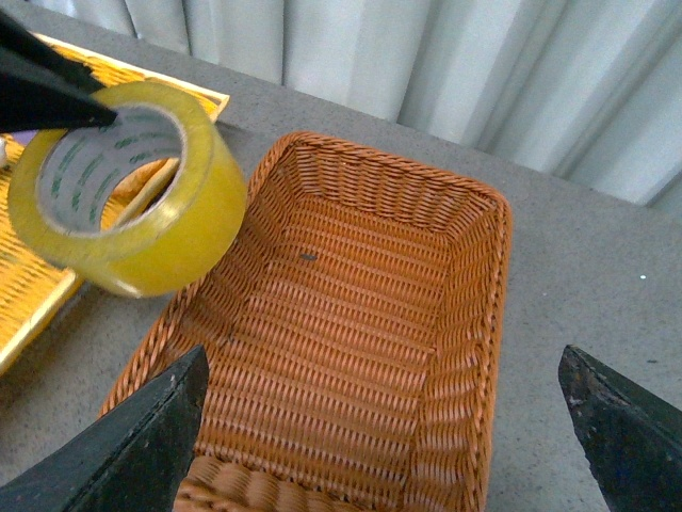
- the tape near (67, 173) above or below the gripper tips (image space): above
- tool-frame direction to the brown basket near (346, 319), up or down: down
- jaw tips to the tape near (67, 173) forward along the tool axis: 14.9 cm
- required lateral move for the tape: left
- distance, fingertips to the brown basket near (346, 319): 27.7 cm
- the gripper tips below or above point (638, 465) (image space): above
